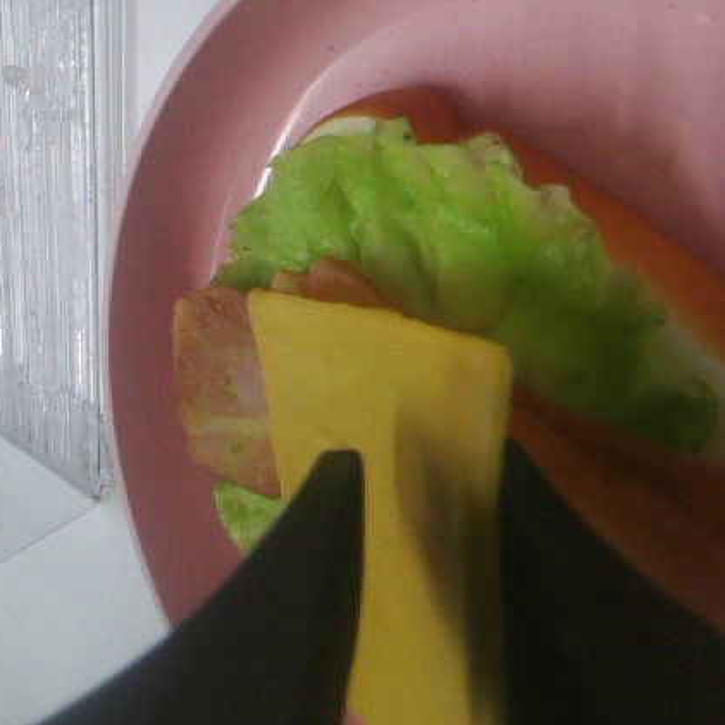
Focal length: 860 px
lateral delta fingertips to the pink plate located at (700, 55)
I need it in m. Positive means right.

0.05

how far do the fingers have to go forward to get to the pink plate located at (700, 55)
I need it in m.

0.04

